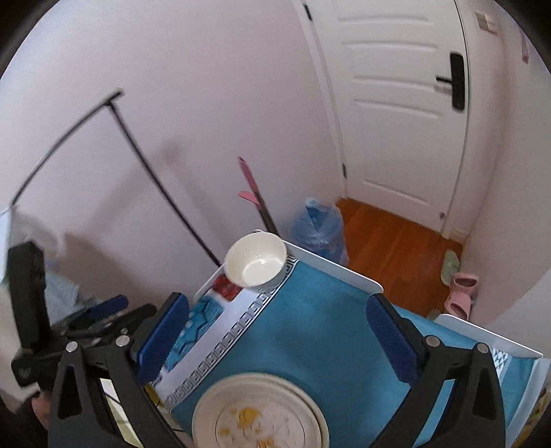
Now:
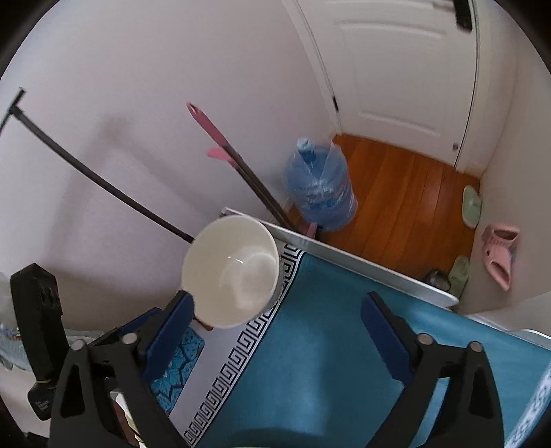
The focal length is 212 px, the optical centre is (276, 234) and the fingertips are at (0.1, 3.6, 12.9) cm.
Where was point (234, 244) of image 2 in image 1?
[261, 250]
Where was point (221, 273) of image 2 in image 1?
[249, 266]
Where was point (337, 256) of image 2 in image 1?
[328, 266]
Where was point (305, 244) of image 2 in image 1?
[304, 254]
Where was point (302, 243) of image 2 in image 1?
[302, 254]
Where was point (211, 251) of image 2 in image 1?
[244, 251]
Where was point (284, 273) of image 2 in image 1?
[285, 271]
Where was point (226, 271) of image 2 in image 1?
[250, 265]
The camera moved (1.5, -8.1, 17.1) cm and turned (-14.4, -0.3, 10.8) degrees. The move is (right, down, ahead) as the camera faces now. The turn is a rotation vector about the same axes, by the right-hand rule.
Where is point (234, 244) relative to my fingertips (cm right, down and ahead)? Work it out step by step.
Same point in image 1: (261, 250)
Lens distortion: small
Without the rotation = (261, 250) rotated by (14.4, 0.3, -10.8) degrees = (260, 199)
Shift in y = 199 - 244 = -45 px
Pixels from centre = 199 - 234 = -35 px
Depth = (focal length * move down - pixels from centre * move ahead) / shift = (212 * (-8.1) - (-35) * 17.1) / (-45) = (-1717.2 - (-598.5)) / (-45) = -1118.7 / (-45) = 24.9 cm
Right of the camera ≈ -5.1 cm
Down from the camera ≈ 1.2 cm
From the fingertips = (right, down, depth) - fingertips = (-5.1, 1.2, 24.9) - (0.1, 3.6, 12.9) = (-5.2, -2.4, 12.0) cm
If I closed now, would that point be between the fingertips? no
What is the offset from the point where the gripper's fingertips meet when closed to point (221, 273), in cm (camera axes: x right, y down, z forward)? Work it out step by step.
Same point in image 1: (249, 266)
Lens distortion: small
Without the rotation = (249, 266) rotated by (14.4, 0.3, -10.8) degrees = (252, 217)
Shift in y = 217 - 273 = -56 px
Pixels from centre = 217 - 234 = -17 px
Depth = (focal length * move down - pixels from centre * move ahead) / shift = (212 * (-8.1) - (-17) * 17.1) / (-56) = (-1717.2 - (-290.7)) / (-56) = -1426.5 / (-56) = 25.5 cm
Right of the camera ≈ -6.9 cm
Down from the camera ≈ 5.0 cm
From the fingertips = (right, down, depth) - fingertips = (-6.9, 5.0, 25.5) - (0.1, 3.6, 12.9) = (-7.0, 1.4, 12.6) cm
If I closed now, would that point be between the fingertips? no
